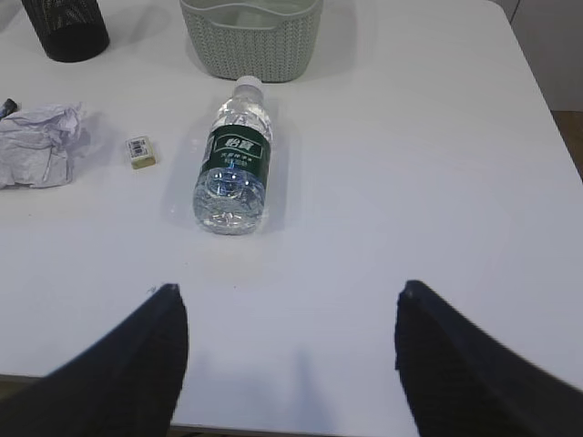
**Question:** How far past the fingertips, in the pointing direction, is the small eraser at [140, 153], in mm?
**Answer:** Roughly 327 mm.

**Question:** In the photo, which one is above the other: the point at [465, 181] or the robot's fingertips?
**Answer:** In the photo, the point at [465, 181] is above the robot's fingertips.

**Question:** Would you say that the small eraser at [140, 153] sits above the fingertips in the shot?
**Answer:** Yes.

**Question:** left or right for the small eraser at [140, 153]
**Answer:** I'm going with left.

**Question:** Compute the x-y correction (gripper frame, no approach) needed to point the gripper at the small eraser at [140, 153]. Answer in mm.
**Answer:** Shift 140 mm left and 66 mm down.

